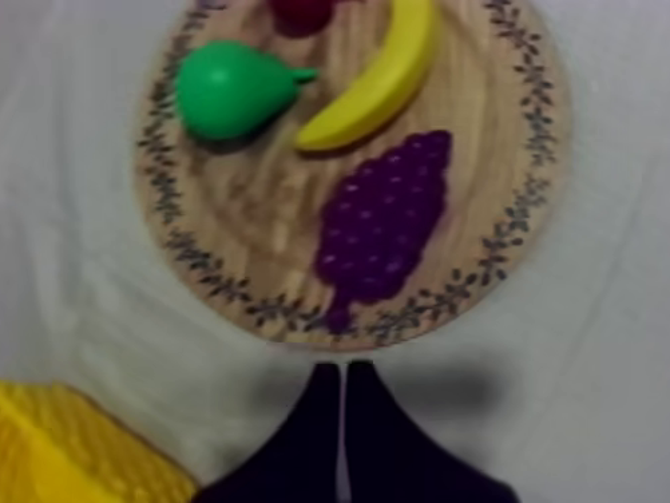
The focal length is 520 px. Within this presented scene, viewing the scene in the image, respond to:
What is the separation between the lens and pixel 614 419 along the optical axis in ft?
1.024

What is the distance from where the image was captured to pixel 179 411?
0.393 metres

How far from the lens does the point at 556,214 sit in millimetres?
327

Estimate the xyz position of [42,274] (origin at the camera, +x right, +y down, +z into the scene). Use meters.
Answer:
(-0.277, 0.022, 0.434)

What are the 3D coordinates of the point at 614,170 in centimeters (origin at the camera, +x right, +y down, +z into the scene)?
(19.4, -5.6, 31.8)

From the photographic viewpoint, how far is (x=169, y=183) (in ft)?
1.290

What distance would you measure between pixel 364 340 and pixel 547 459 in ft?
0.521

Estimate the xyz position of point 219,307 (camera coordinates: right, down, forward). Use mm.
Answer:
(-85, 41, 376)

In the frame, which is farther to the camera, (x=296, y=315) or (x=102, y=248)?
(x=102, y=248)

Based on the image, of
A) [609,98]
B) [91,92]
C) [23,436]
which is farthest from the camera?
[91,92]

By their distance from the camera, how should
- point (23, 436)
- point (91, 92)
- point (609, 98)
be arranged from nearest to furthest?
1. point (609, 98)
2. point (23, 436)
3. point (91, 92)

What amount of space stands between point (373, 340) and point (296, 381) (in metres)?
0.068

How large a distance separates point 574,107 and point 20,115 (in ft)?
1.667

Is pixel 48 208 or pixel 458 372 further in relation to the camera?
pixel 48 208

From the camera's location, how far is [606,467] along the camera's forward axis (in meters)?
0.311

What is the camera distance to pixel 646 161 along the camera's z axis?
1.024 ft

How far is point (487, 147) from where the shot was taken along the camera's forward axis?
33.8cm

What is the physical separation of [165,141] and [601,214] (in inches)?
13.14

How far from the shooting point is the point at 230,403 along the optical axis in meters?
0.381

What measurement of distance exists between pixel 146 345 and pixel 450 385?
0.795ft

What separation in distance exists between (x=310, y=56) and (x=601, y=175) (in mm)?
229

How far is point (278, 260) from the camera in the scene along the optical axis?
371 mm
